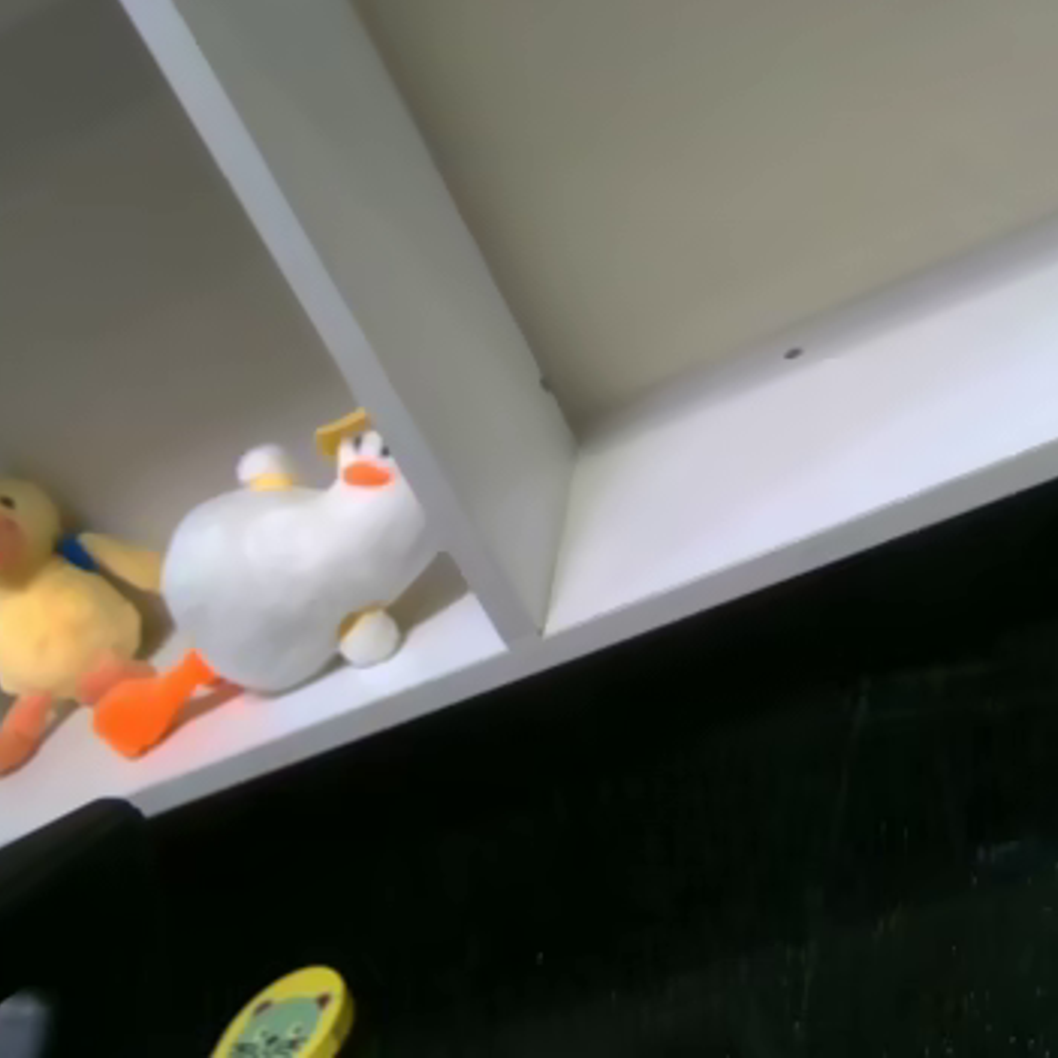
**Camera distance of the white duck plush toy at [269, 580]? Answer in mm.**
Around 347mm

